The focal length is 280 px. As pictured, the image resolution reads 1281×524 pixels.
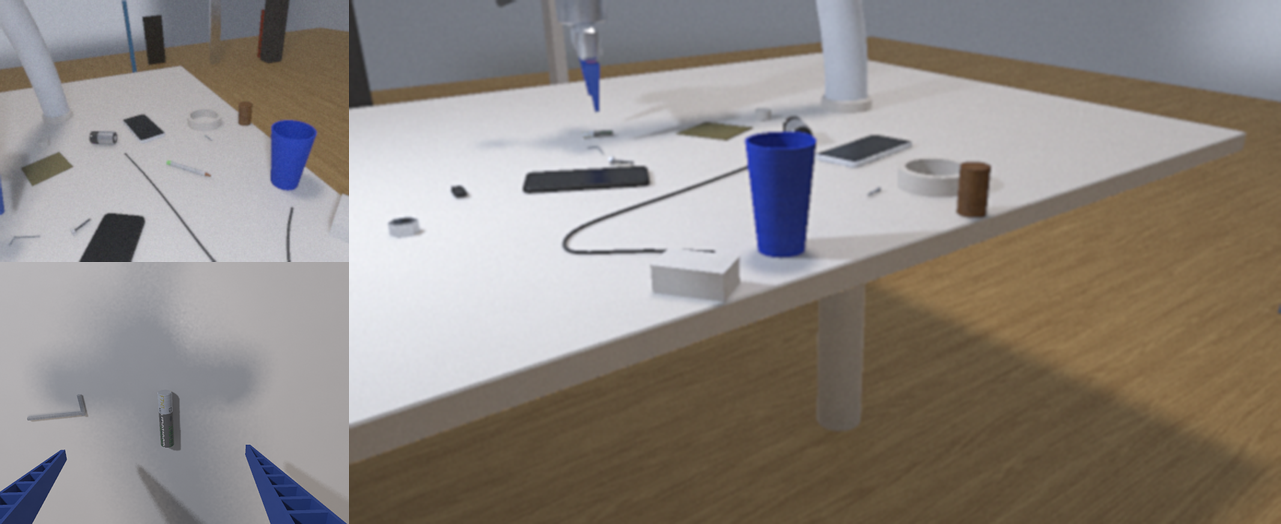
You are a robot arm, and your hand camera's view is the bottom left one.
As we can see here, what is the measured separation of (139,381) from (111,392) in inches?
0.90

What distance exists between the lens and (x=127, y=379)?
0.669 ft

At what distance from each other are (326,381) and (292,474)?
8.6 cm

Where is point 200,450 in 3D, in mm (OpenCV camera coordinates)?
(21, 47, 228)

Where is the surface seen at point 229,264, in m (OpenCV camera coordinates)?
(0.035, -0.081, 0.177)

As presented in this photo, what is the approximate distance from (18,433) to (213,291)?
0.587ft

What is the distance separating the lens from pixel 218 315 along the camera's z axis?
18.9 centimetres

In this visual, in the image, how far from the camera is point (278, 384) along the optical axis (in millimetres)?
208

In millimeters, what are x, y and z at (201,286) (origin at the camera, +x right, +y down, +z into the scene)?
(18, -69, 182)

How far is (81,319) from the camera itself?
0.188 m

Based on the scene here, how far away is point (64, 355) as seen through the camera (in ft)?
0.645

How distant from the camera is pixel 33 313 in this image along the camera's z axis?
0.186m

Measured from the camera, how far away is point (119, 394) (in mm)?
208

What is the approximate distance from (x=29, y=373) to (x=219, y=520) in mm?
203

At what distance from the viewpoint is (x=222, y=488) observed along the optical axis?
24.3cm

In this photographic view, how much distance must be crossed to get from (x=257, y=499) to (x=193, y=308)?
0.576ft

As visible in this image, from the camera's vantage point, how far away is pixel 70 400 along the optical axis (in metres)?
0.209
